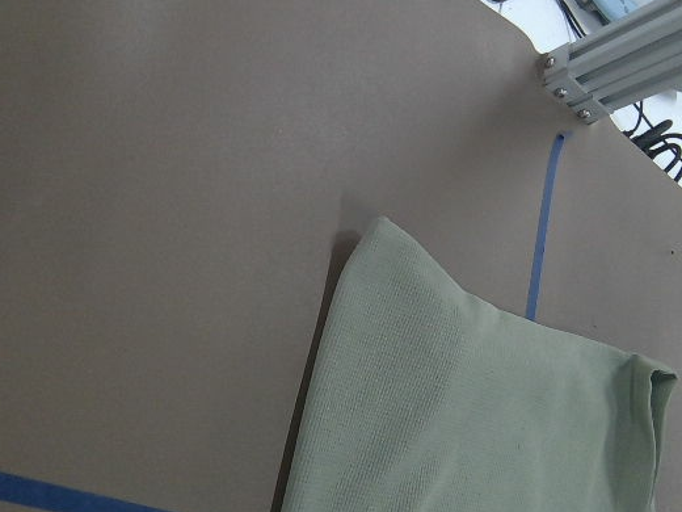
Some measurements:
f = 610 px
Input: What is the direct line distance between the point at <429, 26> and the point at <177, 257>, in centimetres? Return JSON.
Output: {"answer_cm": 25.6}
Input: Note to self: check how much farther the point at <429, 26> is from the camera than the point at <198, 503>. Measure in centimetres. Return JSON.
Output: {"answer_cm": 15.7}
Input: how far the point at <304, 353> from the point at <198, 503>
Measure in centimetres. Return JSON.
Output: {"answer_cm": 9.1}
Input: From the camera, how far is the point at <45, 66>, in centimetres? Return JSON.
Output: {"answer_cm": 27.5}
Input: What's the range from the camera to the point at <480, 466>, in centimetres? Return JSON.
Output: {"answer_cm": 38.2}
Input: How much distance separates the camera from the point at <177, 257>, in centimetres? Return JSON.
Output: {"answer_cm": 29.4}
